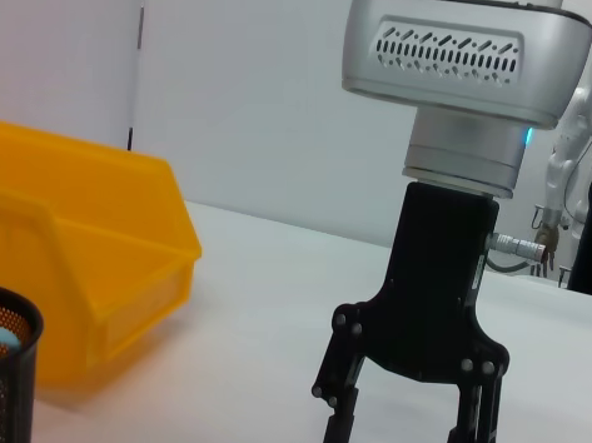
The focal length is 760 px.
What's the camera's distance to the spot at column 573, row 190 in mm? 2081 millimetres.
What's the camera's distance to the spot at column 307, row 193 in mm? 840 millimetres.
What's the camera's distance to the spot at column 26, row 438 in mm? 323 millimetres.
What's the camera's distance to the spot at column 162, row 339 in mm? 540 millimetres.
